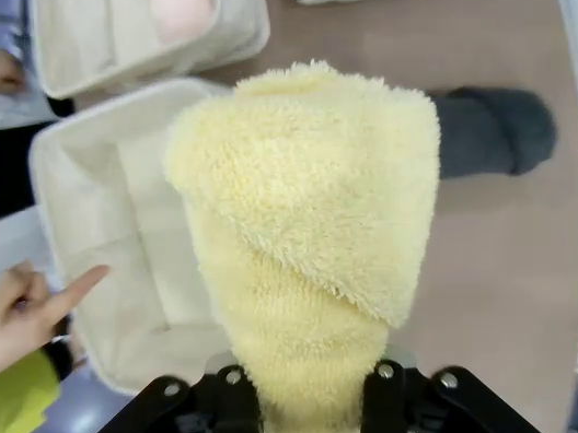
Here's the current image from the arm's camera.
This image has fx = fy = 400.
Q1. Compute the depth of point <37, 371> in camera coordinates. (in inches) Digits only.
A1. 55.9

Q2. Which of these two is further from the camera: the yellow towel at <305, 222>, point <461, 325>?
A2. point <461, 325>

Q3. Camera-to-point <119, 379> range? (in inches) Digits only.
A3. 15.0

Q4. how much further is point <66, 173> than point <490, 95> from the cam
(in inches) Digits only.
A4. 3.1

Q5. What distance is point <457, 7> from the camera at? (in inches) Digits only.
A5. 13.1

